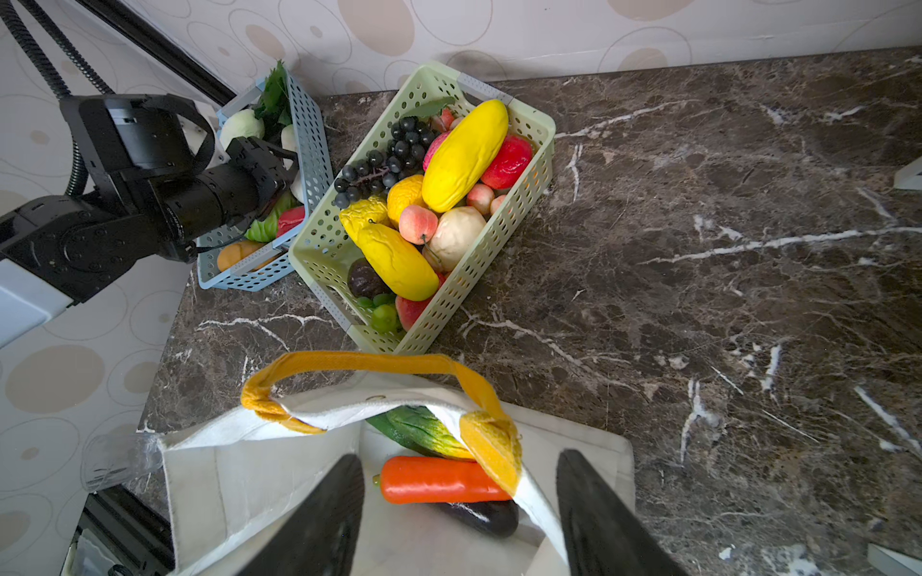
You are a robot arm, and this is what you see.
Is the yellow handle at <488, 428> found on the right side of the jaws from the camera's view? yes
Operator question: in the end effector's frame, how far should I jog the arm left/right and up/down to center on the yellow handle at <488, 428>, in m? It's 0.014 meters right and 0.038 meters down in the gripper's frame.
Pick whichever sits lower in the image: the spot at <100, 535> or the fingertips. In the image, the spot at <100, 535> appears lower than the fingertips.
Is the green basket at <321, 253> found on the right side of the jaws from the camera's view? no
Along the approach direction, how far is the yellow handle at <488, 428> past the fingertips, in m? Around 0.046 meters forward.
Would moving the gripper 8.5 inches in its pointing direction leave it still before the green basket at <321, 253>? yes
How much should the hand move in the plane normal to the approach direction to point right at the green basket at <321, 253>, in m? The in-plane displacement from the gripper axis to the green basket at <321, 253> amounts to 0.187 meters left and 0.075 meters down.
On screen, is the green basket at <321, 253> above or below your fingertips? In the 2D image, the green basket at <321, 253> is above the fingertips.
